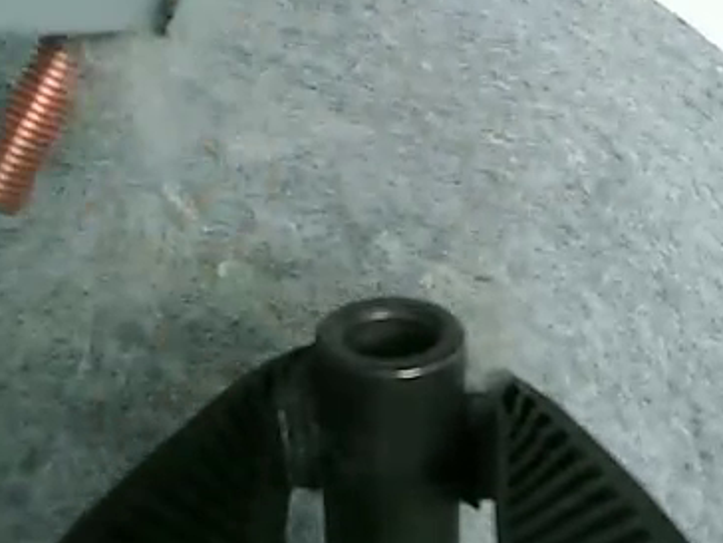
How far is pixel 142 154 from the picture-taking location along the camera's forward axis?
10.43 inches

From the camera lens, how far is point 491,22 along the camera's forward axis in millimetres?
377

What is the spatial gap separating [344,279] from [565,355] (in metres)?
0.070

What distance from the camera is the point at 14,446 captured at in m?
0.201

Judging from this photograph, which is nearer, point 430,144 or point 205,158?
point 205,158

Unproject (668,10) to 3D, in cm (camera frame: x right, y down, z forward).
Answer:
(15.7, -13.3, 44.0)

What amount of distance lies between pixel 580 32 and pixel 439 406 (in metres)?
0.319

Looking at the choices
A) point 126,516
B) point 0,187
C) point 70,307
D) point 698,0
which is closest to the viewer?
point 126,516

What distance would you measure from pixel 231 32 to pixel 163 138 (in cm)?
6.3

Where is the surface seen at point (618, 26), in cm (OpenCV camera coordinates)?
(12.2, -11.6, 41.2)

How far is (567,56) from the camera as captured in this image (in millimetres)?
380

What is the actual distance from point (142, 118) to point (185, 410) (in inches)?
3.91

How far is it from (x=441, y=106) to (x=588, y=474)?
23.9 centimetres

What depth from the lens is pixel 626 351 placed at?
0.277 meters

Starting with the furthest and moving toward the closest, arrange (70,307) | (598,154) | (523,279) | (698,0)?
(698,0), (598,154), (523,279), (70,307)

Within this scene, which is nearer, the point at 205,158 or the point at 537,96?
the point at 205,158

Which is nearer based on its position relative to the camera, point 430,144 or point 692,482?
point 692,482

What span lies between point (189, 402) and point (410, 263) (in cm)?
8.2

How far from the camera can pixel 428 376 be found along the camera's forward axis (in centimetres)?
11.6

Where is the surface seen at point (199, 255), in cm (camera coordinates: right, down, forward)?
(-4.4, -0.5, 24.8)

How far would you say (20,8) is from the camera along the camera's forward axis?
105 mm

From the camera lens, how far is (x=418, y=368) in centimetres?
11.5

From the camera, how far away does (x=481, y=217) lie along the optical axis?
296mm
